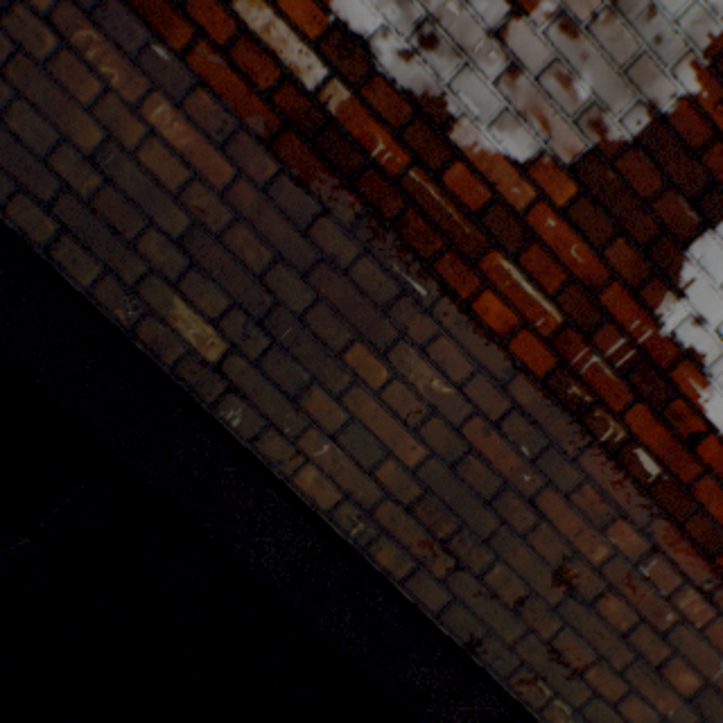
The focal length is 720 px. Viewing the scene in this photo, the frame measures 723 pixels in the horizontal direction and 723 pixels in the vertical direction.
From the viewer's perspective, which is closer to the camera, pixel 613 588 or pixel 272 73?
pixel 272 73

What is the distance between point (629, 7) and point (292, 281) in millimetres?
1166

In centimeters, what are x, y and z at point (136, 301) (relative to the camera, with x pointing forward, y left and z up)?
(211, 63, 16)

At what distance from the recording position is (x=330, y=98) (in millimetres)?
2012

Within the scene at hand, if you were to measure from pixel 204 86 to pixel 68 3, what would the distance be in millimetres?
399

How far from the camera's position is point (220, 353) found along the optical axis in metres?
2.12

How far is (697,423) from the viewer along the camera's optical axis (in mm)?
2087

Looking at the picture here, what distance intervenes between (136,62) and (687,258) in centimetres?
161

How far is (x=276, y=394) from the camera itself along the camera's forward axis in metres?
2.13

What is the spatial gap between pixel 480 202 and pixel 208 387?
0.94 meters

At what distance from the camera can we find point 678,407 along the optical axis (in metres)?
2.08

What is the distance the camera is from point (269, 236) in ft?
6.78

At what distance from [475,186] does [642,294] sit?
22.5 inches

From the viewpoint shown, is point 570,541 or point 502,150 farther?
point 570,541

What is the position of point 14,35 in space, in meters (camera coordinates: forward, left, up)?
(2.03, 0.91, 0.85)

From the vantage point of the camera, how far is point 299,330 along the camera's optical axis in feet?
6.89

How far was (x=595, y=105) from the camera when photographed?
78.1 inches

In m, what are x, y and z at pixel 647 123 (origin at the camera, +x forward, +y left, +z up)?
(1.98, -0.79, 0.65)

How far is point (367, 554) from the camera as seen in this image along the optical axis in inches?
85.9

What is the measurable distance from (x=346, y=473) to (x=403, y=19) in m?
1.27
